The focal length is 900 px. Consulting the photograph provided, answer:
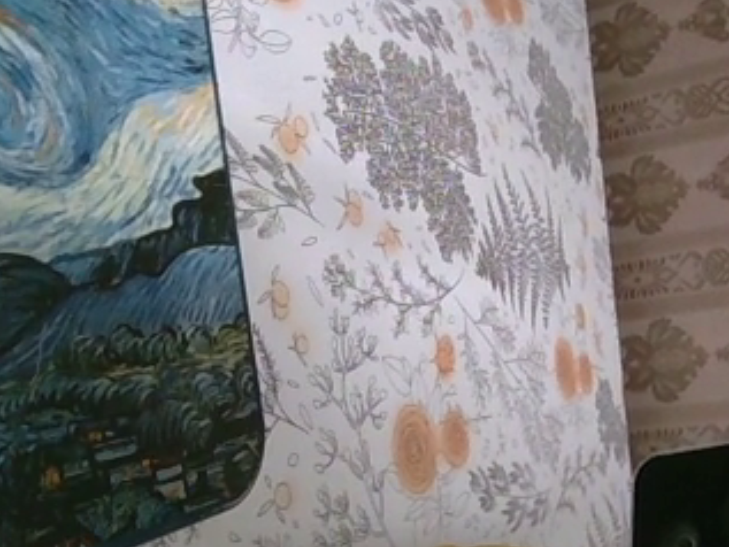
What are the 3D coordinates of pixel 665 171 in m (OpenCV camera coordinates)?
(0.253, -0.086, 0.745)

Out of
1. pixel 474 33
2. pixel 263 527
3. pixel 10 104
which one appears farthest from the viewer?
pixel 474 33

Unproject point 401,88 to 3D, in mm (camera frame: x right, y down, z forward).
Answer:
(18, -86, 426)

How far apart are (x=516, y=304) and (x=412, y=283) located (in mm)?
128

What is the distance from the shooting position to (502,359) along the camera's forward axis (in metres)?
0.480

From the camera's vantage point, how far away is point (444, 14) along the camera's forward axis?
19.08 inches

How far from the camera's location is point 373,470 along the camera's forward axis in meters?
0.351

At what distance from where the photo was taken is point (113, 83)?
15.5 centimetres

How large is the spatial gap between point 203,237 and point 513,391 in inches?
13.66

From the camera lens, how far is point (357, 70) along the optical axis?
39.2 cm

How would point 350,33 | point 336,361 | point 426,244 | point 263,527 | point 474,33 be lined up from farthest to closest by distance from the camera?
1. point 474,33
2. point 426,244
3. point 350,33
4. point 336,361
5. point 263,527

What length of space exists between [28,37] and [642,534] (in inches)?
5.92

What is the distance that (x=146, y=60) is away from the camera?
0.163 meters

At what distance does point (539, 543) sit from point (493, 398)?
9.3cm

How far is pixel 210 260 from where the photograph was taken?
17.0cm

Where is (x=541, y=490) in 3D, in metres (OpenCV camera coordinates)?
(0.101, 0.124, 0.501)

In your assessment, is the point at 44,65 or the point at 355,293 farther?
the point at 355,293

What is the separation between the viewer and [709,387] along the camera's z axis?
2.277 ft

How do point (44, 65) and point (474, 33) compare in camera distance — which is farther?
point (474, 33)

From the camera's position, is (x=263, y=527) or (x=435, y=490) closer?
(x=263, y=527)

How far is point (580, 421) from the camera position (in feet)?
1.908

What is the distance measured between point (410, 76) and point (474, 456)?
0.610 ft
